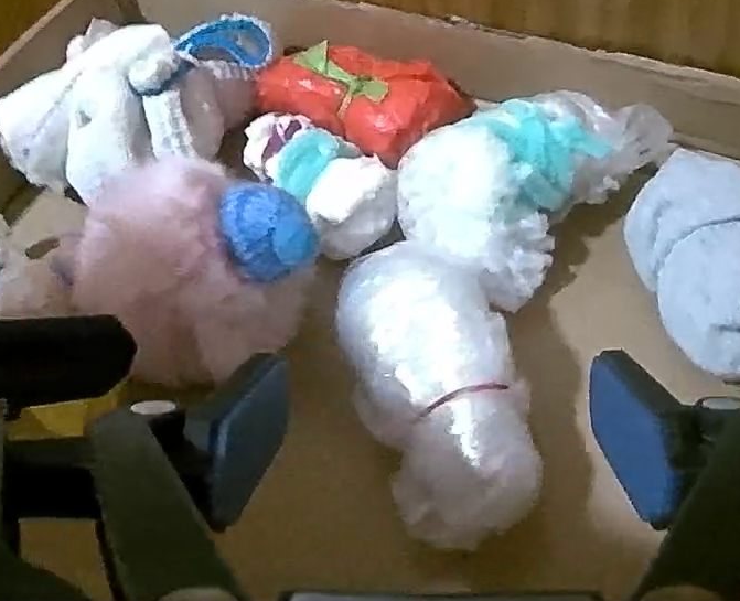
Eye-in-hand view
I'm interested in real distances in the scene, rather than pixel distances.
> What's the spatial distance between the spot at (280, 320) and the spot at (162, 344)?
3.3 cm
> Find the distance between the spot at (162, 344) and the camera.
21.6 cm
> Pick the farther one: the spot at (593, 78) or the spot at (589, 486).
the spot at (593, 78)
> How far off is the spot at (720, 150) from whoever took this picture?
24.3 cm
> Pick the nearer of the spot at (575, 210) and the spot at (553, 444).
the spot at (553, 444)
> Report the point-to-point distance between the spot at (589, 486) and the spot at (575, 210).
9.2 cm
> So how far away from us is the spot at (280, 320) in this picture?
22.3 cm
